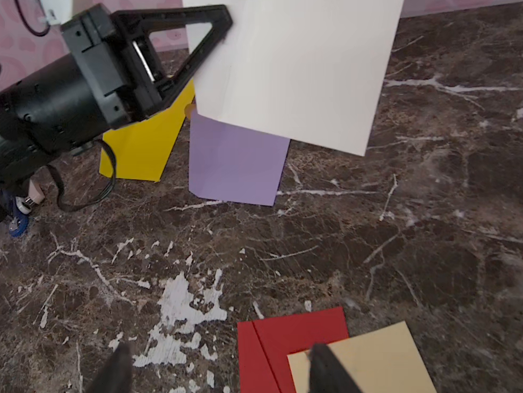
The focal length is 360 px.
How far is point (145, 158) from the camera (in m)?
0.59
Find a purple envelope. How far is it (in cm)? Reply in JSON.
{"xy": [237, 157], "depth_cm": 50.5}
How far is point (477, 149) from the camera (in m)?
0.38
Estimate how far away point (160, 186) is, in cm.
53.9
